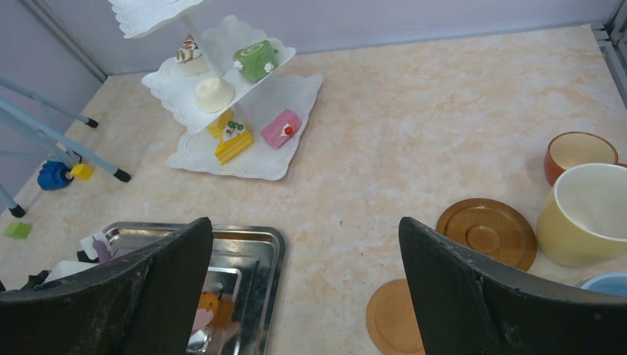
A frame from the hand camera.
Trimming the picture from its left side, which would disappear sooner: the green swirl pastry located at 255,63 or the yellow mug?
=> the green swirl pastry
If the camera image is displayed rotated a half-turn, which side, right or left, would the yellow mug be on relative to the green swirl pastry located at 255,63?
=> left
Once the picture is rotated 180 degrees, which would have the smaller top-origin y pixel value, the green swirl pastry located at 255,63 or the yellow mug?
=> the yellow mug
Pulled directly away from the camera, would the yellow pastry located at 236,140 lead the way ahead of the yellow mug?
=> yes
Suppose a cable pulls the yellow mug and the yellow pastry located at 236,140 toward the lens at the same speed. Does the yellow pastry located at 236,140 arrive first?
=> no
